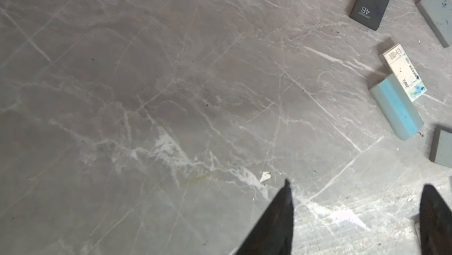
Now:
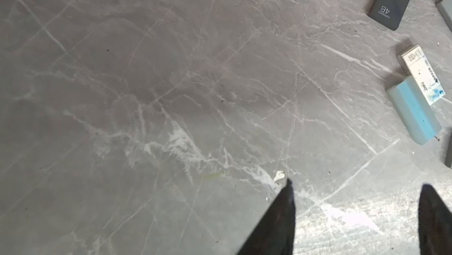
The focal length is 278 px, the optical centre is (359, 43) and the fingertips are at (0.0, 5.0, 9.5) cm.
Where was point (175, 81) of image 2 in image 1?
[160, 87]
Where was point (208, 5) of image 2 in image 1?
[192, 12]
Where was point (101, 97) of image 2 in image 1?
[87, 105]
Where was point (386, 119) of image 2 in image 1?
[370, 117]
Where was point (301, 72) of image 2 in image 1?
[285, 74]
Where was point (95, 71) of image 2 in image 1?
[81, 80]
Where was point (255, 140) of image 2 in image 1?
[241, 142]
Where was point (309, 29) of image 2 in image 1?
[291, 32]
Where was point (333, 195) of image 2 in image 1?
[320, 193]
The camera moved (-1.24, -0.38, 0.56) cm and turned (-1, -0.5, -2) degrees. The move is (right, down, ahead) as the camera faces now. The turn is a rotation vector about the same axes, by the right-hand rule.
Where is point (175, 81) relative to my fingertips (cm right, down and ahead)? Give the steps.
Match in image 1: (160, 87)
Lens distortion: small
With the camera's turn undone = (160, 87) rotated by (1, 0.5, 2) degrees = (163, 75)
Disparity in x = 163 - 175 = -12 px
Pixels from centre = 163 - 359 = -196 px
Depth = (focal length * move right - pixels from centre * move ahead) / disparity = (278 * (-1.24) - (-196) * 0.56) / (-12) = (-344.72 - (-109.76)) / (-12) = -234.96 / (-12) = 19.6 cm
Right of the camera: about -13.0 cm
Down from the camera: about 2.5 cm
Offset = (right, down, depth) - fingertips = (-13.0, 2.5, 19.6) - (0.0, 5.0, 9.5) = (-13.0, -2.5, 10.1) cm
Between the fingers? no
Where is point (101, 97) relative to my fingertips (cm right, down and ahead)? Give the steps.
Match in image 1: (87, 105)
Lens distortion: small, but non-square pixels can throw off triangulation
Estimated depth: about 17.8 cm
Right of the camera: about -16.5 cm
Down from the camera: about 3.3 cm
Offset = (right, down, depth) - fingertips = (-16.5, 3.3, 17.8) - (0.0, 5.0, 9.5) = (-16.5, -1.7, 8.3) cm
Between the fingers? no
